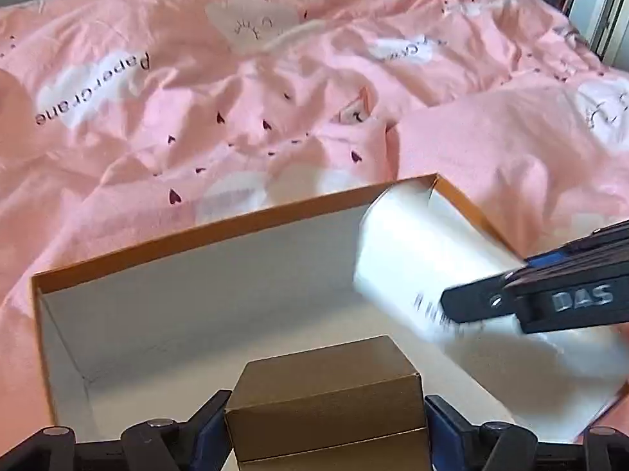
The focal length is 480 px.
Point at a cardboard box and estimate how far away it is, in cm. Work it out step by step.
Location: (329, 427)
Edges: (235, 450), (424, 414)
Apparent span = √((424 − 235)² + (450 − 414)²) = 192 px
True span ≈ 5.4 cm
Depth = focal length × true span / apparent span = 480 × 5.4 / 192 = 13.5 cm
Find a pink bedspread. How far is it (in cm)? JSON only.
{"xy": [1, 145], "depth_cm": 45.3}
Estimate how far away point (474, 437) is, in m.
0.105
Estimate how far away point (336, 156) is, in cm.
48.2
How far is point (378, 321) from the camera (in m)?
0.398
